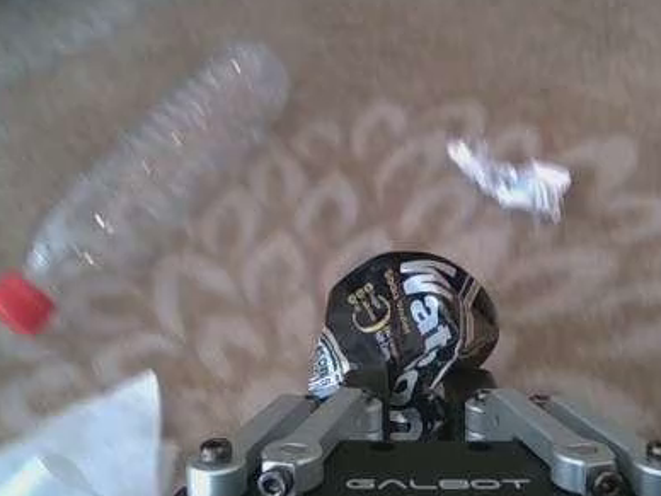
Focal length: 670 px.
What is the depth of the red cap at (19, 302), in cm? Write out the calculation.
Physical size ~ 2.3 cm
Edge pixels: (4, 323), (33, 285)
Size in pixels = sqrt((33 - 4)**2 + (323 - 285)**2) = 48 px
Depth = focal length * physical size / size in pixels = 670 * 2.3 / 48 = 32.1 cm
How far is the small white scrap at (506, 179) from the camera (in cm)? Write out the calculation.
Physical size ~ 5.6 cm
Edge pixels: (457, 165), (562, 195)
Size in pixels = sqrt((562 - 457)**2 + (195 - 165)**2) = 109 px
Depth = focal length * physical size / size in pixels = 670 * 5.6 / 109 = 34.4 cm
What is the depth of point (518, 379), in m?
0.278
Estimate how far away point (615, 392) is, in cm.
26.4
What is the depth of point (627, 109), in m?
0.384
